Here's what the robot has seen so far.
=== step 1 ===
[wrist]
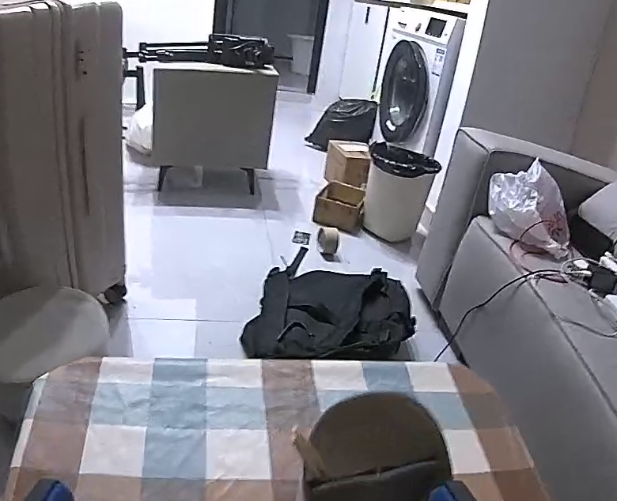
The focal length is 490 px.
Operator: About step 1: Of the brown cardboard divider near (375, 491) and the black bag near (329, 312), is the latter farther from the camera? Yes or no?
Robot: Yes
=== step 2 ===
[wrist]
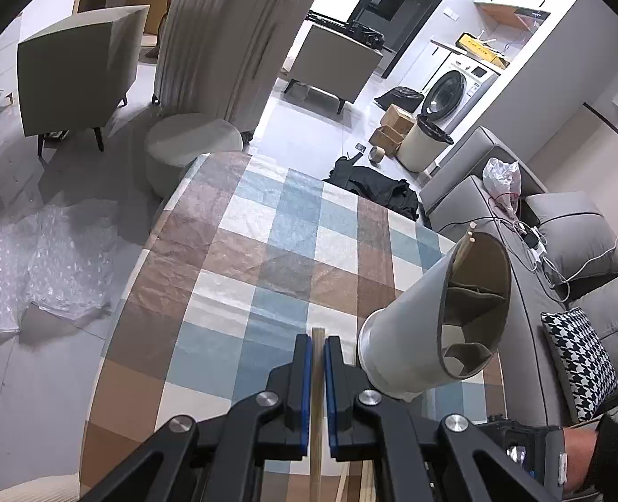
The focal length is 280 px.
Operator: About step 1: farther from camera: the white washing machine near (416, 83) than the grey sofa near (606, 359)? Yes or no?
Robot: Yes
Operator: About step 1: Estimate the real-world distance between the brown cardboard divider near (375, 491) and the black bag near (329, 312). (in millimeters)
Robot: About 828mm
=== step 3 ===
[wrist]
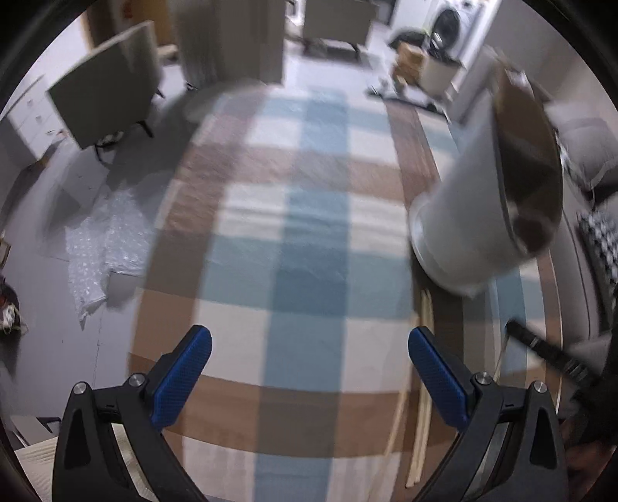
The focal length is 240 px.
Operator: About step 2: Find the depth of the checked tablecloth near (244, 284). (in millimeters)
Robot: About 291mm
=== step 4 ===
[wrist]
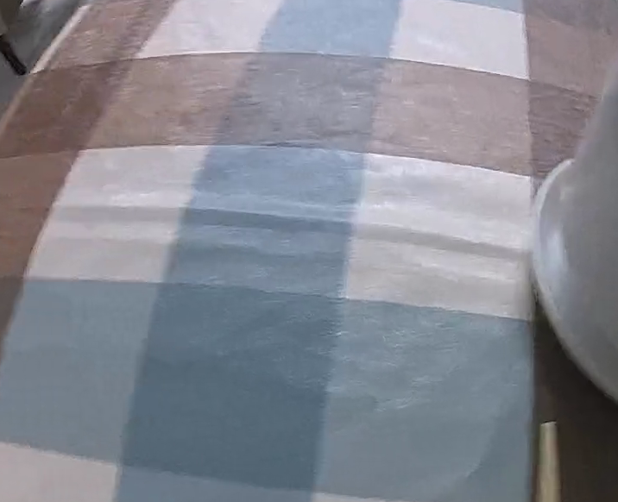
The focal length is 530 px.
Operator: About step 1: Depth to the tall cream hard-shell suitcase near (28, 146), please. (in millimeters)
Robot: About 767mm
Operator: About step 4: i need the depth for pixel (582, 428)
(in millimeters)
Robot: About 140mm
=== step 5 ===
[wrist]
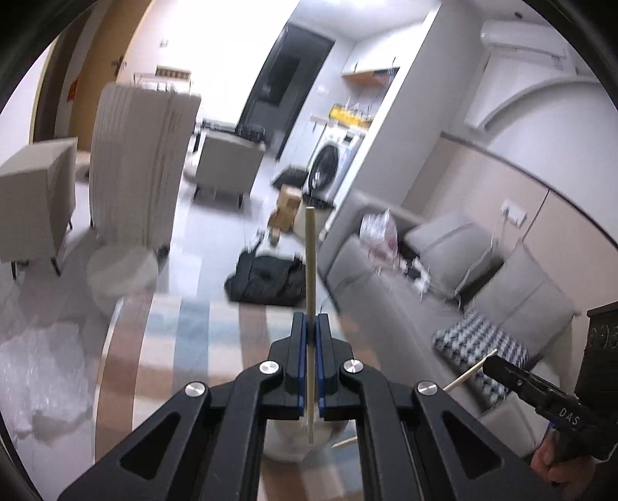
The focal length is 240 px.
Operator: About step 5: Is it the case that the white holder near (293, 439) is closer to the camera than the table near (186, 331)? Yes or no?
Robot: Yes
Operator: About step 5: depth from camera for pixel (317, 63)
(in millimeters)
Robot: About 2417mm
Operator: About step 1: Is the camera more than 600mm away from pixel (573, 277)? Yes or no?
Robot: Yes
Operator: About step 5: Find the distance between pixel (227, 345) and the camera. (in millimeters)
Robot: About 413mm
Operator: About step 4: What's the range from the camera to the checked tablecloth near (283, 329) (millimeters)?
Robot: About 166mm
